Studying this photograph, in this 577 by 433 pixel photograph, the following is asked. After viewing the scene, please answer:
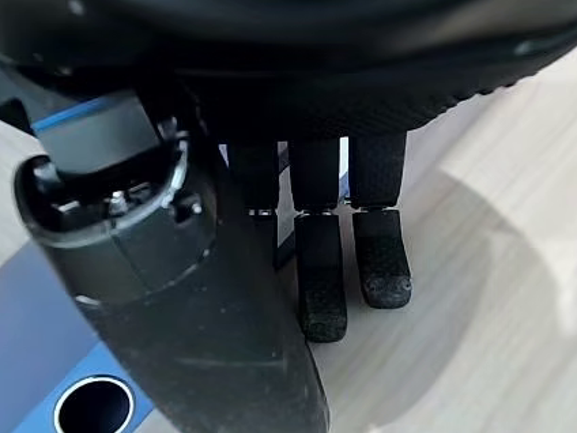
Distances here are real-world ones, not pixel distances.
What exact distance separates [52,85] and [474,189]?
0.133 m

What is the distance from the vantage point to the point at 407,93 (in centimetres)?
6.3

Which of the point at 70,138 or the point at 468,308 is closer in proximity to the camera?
the point at 70,138

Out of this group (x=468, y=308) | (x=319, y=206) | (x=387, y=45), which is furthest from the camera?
(x=319, y=206)

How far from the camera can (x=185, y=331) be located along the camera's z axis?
0.207ft

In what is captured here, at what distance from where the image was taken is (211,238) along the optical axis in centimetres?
5.9

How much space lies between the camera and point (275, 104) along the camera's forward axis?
2.58 inches

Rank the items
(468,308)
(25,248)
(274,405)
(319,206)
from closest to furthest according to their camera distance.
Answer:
1. (274,405)
2. (468,308)
3. (319,206)
4. (25,248)

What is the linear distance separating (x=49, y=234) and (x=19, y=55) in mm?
23

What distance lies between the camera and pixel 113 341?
0.210 feet

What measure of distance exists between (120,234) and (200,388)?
33mm

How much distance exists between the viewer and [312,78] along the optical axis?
57mm

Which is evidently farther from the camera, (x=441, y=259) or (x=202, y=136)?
(x=441, y=259)

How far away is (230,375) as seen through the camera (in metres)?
0.069

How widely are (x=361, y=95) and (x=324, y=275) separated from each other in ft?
0.270

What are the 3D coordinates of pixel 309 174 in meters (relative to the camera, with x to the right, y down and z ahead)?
(0.007, -0.014, 0.142)

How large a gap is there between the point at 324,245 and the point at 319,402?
0.064m

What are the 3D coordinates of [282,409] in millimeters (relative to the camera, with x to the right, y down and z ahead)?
(-1, 37, 78)

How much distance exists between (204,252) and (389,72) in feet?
0.115

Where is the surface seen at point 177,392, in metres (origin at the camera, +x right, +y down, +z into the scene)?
(-0.020, 0.031, 0.070)

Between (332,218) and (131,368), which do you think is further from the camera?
(332,218)

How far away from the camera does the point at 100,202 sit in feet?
0.184

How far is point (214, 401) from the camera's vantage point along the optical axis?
7.1 centimetres
